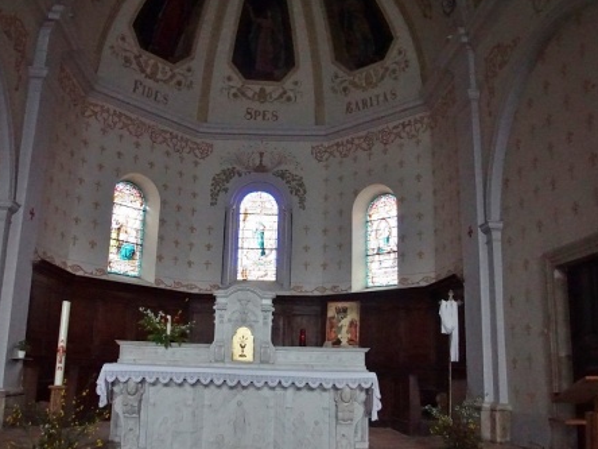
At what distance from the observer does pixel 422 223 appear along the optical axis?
15.6 metres

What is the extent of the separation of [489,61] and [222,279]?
347 inches

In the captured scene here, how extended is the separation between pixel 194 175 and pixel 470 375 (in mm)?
9305

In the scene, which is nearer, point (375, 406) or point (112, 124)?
point (375, 406)

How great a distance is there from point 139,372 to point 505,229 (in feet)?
24.9

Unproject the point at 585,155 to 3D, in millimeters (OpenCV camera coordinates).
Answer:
(4319, -1036, 9601)

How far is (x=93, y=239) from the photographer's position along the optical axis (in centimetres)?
1527

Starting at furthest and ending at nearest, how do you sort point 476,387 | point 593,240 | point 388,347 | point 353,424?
point 388,347
point 476,387
point 593,240
point 353,424

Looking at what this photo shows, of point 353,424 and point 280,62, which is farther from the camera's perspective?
point 280,62

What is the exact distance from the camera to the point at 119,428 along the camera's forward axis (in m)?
9.41

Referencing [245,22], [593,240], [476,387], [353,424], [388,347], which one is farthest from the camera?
[245,22]

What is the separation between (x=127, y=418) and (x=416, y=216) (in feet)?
33.4

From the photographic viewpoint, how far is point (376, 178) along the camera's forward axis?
16.9 meters

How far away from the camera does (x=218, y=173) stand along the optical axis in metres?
17.8

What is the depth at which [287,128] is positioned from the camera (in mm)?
18055

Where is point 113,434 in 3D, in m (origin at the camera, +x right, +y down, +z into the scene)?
(-2.77, 3.15, 9.22)

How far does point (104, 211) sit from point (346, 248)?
6431 millimetres

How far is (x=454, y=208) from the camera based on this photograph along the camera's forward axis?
46.7 feet

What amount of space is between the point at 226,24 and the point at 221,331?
39.6 feet

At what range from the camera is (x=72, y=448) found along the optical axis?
255 inches

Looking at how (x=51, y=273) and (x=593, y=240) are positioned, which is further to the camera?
(x=51, y=273)

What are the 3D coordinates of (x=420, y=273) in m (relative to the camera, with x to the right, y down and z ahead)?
(2.98, 1.19, 15.37)

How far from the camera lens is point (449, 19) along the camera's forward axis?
14.6 m
